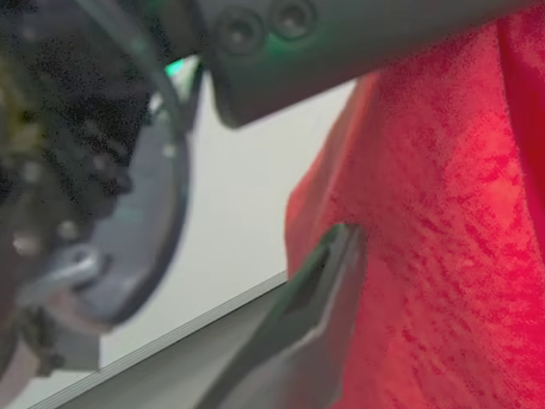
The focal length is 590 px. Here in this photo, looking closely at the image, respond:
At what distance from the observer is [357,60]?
8.3 cm

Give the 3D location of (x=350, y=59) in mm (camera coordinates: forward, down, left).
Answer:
(82, -20, -11)

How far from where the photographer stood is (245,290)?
2.462 feet

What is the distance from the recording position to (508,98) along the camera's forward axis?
0.327ft

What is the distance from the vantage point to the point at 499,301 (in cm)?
9.7

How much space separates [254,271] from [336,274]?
2.142 feet

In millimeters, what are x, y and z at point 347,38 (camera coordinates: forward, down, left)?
(80, -23, -10)

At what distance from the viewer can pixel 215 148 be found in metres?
0.644

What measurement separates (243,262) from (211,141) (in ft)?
0.545

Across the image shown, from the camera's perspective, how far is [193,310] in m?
0.723

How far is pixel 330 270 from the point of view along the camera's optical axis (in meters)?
0.101

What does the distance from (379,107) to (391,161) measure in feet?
0.034

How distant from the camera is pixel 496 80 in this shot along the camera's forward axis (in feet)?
0.312

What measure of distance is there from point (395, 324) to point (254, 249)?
625mm

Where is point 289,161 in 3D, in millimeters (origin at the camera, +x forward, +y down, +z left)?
(702, -49, -21)

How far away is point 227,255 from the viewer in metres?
0.714
